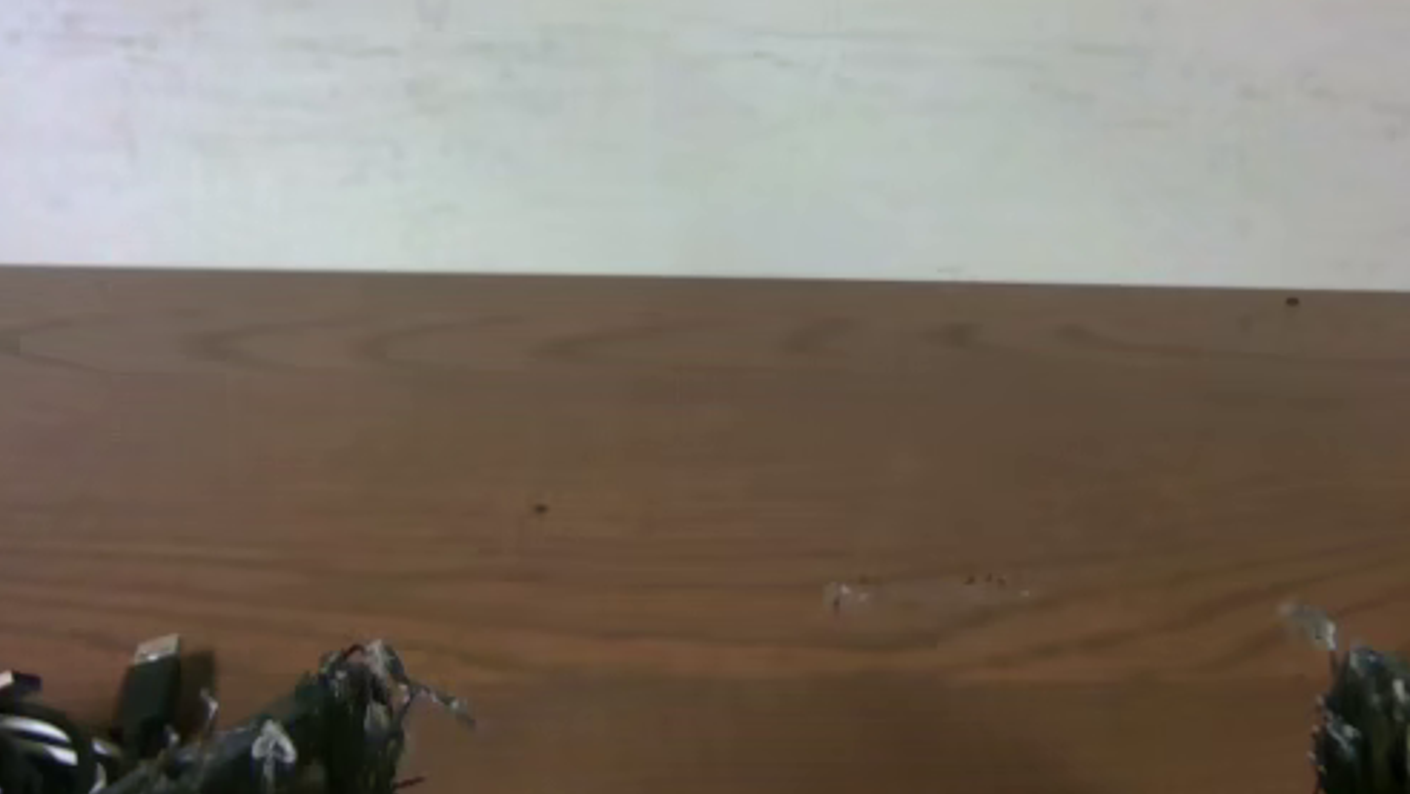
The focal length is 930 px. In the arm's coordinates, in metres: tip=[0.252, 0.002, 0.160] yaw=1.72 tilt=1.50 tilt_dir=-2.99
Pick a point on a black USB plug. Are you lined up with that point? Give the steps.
Black USB plug: at (153, 677)
Going straight down, the gripper lands: below the image
Offset right in the image ≈ -0.216 m
Offset up in the image ≈ 0.147 m
Image right, in the arm's axes = (cos(yaw), sin(yaw)) = (cos(1.72), sin(1.72)) = (-0.149, 0.989)
Image up, in the arm's axes = (-sin(yaw), cos(yaw)) = (-0.989, -0.149)
Move = offset right × image right + offset up × image up = -0.216 × (-0.149, 0.989) + 0.147 × (-0.989, -0.149) = (-0.113, -0.236) m
Target = tip + move = (0.252, 0.002) + (-0.113, -0.236) = (0.139, -0.234) m
Length of the move = √((-0.113)² + (-0.236)²) = 0.262 m
Lined up (within 0.02 m)? 0.262 ≥ 0.02, so no
